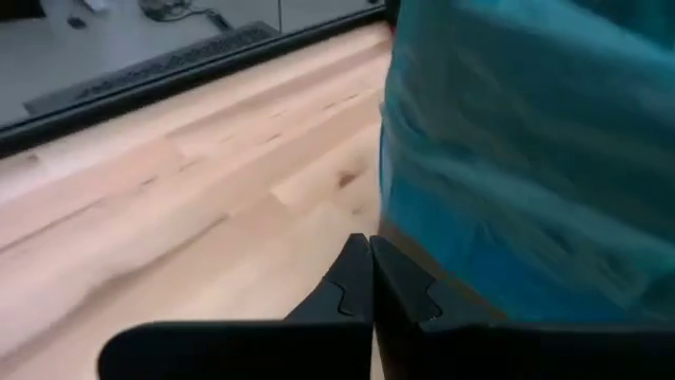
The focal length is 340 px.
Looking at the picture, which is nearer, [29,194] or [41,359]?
[41,359]

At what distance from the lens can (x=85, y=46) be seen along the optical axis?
1741mm

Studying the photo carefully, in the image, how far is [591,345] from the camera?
0.115 feet

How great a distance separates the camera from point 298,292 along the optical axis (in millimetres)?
275

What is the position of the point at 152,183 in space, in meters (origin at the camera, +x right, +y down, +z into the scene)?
(-0.174, -0.006, 0.323)

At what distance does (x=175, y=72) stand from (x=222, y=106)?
68mm

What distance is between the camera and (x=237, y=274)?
27.7 centimetres

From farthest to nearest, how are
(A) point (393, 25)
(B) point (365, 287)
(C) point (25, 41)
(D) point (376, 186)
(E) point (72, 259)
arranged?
(C) point (25, 41)
(A) point (393, 25)
(D) point (376, 186)
(E) point (72, 259)
(B) point (365, 287)

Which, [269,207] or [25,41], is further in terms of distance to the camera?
[25,41]

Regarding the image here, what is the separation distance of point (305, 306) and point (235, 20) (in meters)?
2.43

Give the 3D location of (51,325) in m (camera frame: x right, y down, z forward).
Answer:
(-0.197, 0.093, 0.233)

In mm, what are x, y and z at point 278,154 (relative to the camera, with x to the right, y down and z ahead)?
(-63, -39, 373)

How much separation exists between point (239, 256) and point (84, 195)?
153 millimetres

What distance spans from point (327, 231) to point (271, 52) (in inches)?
11.94

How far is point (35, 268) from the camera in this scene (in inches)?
10.11

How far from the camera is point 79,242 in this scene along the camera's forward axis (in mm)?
274

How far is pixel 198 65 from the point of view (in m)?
0.42

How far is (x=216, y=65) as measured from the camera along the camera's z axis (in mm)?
436

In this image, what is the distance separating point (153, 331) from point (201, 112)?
40.3cm

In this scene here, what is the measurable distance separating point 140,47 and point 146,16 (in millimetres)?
354

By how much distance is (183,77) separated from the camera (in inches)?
16.10

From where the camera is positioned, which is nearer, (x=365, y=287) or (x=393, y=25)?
(x=365, y=287)

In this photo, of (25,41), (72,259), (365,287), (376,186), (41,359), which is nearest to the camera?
(365,287)
